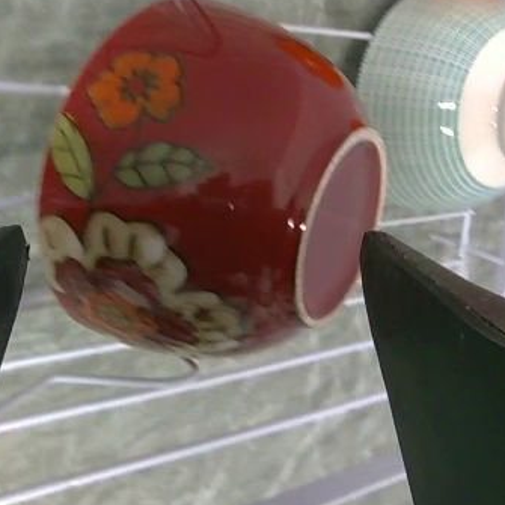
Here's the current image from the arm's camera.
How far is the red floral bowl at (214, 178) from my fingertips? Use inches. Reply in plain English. The red floral bowl at (214, 178) is located 0.7 inches from the end effector's fingertips.
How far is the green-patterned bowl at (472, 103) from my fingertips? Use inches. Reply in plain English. The green-patterned bowl at (472, 103) is located 6.2 inches from the end effector's fingertips.
